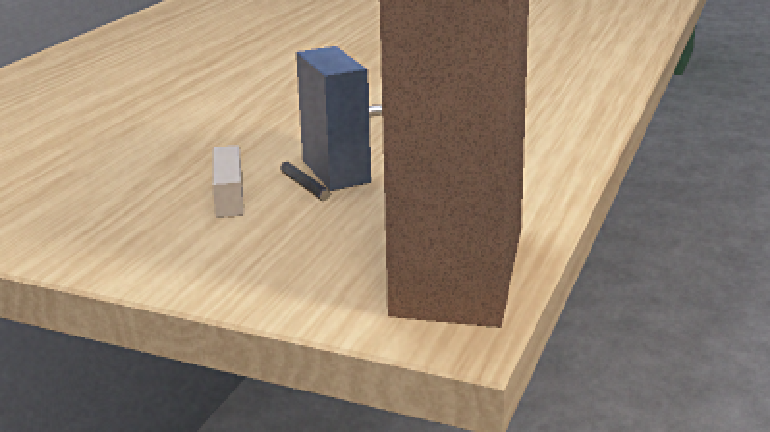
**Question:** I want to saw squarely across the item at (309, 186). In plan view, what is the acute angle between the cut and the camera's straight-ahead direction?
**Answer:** 57 degrees.

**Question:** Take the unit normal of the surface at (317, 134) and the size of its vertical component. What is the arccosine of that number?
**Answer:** 90 degrees.

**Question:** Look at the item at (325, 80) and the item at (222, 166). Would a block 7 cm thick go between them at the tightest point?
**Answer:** No.

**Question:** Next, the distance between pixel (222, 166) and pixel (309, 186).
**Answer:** 5 cm.

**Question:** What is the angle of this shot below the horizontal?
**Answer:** 27 degrees.

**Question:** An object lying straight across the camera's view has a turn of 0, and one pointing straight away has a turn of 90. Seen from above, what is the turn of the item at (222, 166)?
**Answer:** 81 degrees.

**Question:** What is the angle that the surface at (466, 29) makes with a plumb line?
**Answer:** 0 degrees.

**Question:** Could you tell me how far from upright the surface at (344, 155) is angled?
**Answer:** 0 degrees.

